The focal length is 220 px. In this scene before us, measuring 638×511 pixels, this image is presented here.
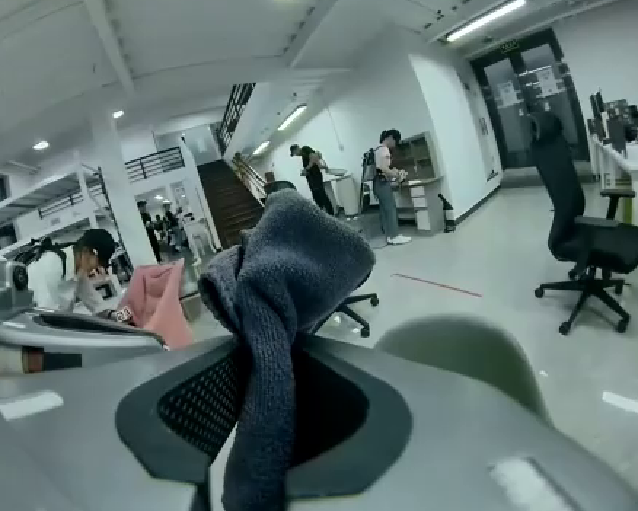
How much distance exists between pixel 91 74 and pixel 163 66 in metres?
0.815

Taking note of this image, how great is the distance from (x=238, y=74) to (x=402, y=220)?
321.2 cm

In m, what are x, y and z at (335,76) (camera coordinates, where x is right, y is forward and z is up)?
(0.443, 3.224, 3.139)

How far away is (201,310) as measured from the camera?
236.4 centimetres

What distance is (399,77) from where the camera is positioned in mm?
2461

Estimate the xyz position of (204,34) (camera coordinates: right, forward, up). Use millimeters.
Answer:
(-1017, 1330, 2190)

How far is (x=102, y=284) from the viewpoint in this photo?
4.900 ft

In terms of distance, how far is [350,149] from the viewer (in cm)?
382.3

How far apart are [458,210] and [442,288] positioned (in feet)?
5.558

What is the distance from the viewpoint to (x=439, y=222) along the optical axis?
282.6cm

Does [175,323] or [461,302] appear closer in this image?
[175,323]

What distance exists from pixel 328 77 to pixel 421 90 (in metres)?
1.912

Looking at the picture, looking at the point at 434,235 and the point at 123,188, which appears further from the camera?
the point at 434,235

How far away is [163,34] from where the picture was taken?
1075 millimetres

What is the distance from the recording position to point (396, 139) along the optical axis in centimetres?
264.8

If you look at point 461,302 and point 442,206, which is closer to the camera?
point 461,302

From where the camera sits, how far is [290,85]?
3.133 metres
